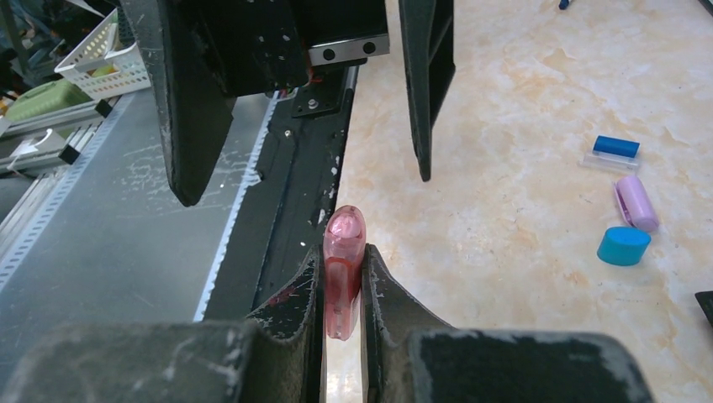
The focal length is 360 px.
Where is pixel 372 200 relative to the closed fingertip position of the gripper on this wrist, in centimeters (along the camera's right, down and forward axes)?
(2.1, -2.4, 22.7)

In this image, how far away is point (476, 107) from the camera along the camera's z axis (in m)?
0.403

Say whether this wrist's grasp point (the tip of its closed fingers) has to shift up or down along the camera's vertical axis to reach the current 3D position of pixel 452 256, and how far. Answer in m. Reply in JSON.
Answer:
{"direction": "down", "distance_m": 0.025}

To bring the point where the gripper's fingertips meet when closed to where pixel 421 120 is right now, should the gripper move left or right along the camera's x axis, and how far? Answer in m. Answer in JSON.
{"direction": "right", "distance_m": 0.025}

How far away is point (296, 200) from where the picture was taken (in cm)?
40.7

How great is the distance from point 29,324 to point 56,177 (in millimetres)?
299

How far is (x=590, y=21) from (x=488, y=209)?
0.285m

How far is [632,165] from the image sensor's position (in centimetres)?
29.7

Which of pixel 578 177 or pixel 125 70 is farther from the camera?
pixel 125 70

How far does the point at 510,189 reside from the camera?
33.1cm

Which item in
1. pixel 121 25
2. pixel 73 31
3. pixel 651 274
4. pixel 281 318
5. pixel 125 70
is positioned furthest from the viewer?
pixel 73 31

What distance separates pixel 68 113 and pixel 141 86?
16.3cm

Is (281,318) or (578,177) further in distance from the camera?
(578,177)

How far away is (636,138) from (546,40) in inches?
6.90

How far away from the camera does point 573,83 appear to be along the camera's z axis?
376 mm

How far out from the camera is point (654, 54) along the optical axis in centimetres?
36.3

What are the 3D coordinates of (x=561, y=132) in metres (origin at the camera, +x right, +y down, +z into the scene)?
(0.197, -0.069, 0.348)

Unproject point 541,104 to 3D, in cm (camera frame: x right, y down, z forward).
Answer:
(19.1, -10.3, 37.4)

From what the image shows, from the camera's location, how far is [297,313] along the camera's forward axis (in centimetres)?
8.1

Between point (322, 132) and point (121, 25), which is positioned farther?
point (121, 25)

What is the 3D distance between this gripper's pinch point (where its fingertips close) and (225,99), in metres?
0.092

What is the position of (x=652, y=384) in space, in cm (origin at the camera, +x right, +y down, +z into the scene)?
(18.1, 11.1, 22.1)

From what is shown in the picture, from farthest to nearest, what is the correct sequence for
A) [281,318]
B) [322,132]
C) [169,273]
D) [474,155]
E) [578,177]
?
[322,132]
[169,273]
[474,155]
[578,177]
[281,318]

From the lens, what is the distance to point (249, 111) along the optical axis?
541mm

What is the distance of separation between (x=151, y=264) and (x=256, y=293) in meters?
0.161

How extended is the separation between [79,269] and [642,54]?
27.44 inches

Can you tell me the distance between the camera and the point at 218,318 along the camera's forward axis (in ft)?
1.142
